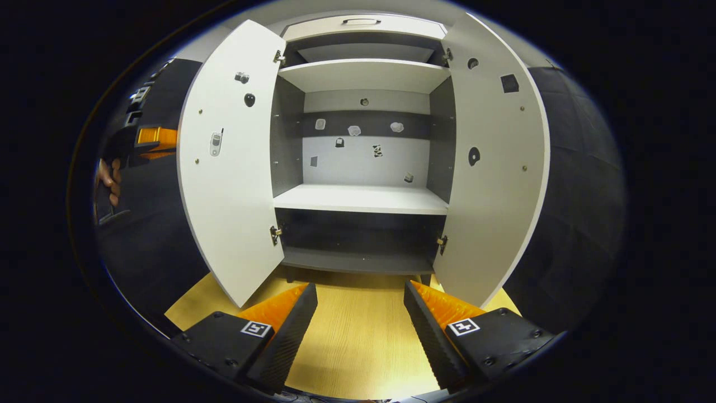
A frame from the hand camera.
[request] distance camera the light wooden floor @ (358, 341)
1: 31.7 centimeters
2: 48.6 centimeters
[reply] 1: 31.7 centimeters
[request] camera to the white shoe cabinet @ (361, 198) distance pls
1: 46.2 centimeters
2: 23.3 centimeters
3: 91.6 centimeters
[reply] 1: 46.2 centimeters
[request] How far apart are the white shoe cabinet @ (361, 198) and the light wooden floor @ (358, 341) in real space, point to point?
1: 42.3 centimeters
2: 67.7 centimeters
3: 26.4 centimeters
4: 16.5 centimeters
[reply] 1: 42.3 centimeters
[request] what is distance of the surface at (321, 272) to the camera
1: 28.9 centimeters
2: 57.4 centimeters
[reply] 2: 57.4 centimeters
[request] Need depth of the surface at (282, 88) from the camera.
1: 62.7 centimeters
2: 37.8 centimeters
3: 22.8 centimeters
4: 13.8 centimeters
[reply] 2: 37.8 centimeters
[request] The surface at (411, 139): more than 100 centimeters from the lens or not?
1: Yes
2: No
[reply] 2: No
[request] From this vantage point, how far off is the surface at (223, 112)?
1: 19.9 centimeters
2: 37.5 centimeters
3: 10.5 centimeters
4: 70.8 centimeters
[reply] 1: 19.9 centimeters
